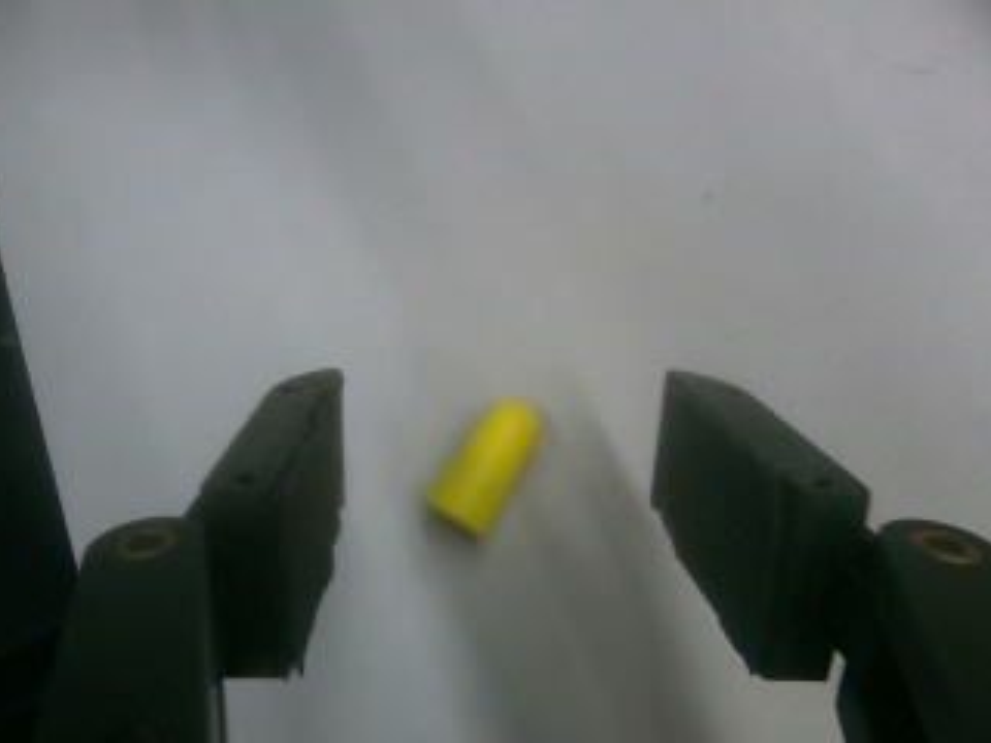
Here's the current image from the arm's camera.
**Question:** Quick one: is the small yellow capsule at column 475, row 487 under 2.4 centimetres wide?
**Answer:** Yep.

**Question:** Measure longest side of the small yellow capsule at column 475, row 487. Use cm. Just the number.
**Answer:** 2.5

